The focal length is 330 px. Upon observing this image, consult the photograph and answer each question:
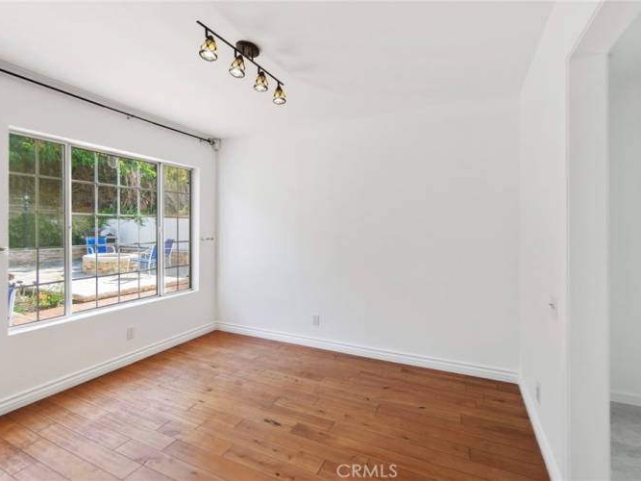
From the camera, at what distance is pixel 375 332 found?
3.53 metres

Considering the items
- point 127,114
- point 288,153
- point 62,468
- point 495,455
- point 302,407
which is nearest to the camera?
point 62,468

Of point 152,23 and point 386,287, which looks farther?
point 386,287

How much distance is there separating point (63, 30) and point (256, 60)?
1197mm

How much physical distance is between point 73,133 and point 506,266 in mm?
4010

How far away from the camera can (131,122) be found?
3132mm

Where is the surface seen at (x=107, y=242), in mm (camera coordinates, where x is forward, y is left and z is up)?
(3101, 2147, -24)

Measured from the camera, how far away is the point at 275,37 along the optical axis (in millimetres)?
2051

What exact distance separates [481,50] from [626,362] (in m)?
2.62

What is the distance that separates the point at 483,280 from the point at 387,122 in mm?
1810

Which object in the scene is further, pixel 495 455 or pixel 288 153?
pixel 288 153

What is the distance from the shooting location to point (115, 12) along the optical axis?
1.75 m

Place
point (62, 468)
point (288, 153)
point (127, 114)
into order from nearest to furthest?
point (62, 468) → point (127, 114) → point (288, 153)

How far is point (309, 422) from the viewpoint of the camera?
2.32 metres

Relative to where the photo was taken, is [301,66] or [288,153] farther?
[288,153]

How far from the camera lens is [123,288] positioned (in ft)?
10.7

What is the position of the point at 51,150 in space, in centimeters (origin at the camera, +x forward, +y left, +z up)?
(262, 232, 77)

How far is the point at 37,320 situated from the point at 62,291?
0.29 metres

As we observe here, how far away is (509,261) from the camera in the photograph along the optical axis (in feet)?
10.1

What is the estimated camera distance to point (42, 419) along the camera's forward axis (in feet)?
7.13

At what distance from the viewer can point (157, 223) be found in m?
3.66

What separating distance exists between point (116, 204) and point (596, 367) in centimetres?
383

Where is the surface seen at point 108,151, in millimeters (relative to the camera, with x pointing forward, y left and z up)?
(3046, 2099, 876)
